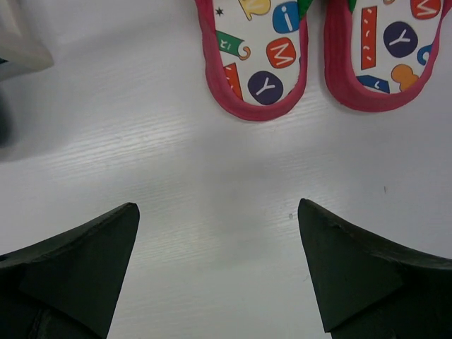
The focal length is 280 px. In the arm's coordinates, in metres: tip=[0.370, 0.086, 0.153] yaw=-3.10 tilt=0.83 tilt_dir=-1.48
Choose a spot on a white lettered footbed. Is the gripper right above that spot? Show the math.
White lettered footbed: pixel (394, 31)
Where the gripper would land: (228, 186)
Error right in the image ≈ 0.127 m
Error up in the image ≈ 0.120 m
Image right, in the arm's axes = (cos(yaw), sin(yaw)) = (cos(-3.10), sin(-3.10)) = (-0.999, -0.042)
Image up, in the arm's axes = (-sin(yaw), cos(yaw)) = (0.042, -0.999)
Move = error right × image right + error up × image up = 0.127 × (-0.999, -0.042) + 0.120 × (0.042, -0.999) = (-0.122, -0.125) m
Goal = tip + move = (0.370, 0.086) + (-0.122, -0.125) = (0.248, -0.039) m
Distance to move = √((-0.122)² + (-0.125)²) = 0.175 m
Lined up (within 0.02 m)? 0.175 ≥ 0.02, so no
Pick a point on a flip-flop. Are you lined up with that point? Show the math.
Flip-flop: pixel (382, 42)
Where the gripper would land: (228, 186)
Error right in the image ≈ 0.119 m
Error up in the image ≈ 0.111 m
Image right, in the arm's axes = (cos(yaw), sin(yaw)) = (cos(-3.10), sin(-3.10)) = (-0.999, -0.042)
Image up, in the arm's axes = (-sin(yaw), cos(yaw)) = (0.042, -0.999)
Move = error right × image right + error up × image up = 0.119 × (-0.999, -0.042) + 0.111 × (0.042, -0.999) = (-0.114, -0.116) m
Goal = tip + move = (0.370, 0.086) + (-0.114, -0.116) = (0.256, -0.030) m
Distance to move = √((-0.114)² + (-0.116)²) = 0.163 m
Lined up (within 0.02 m)? 0.163 ≥ 0.02, so no
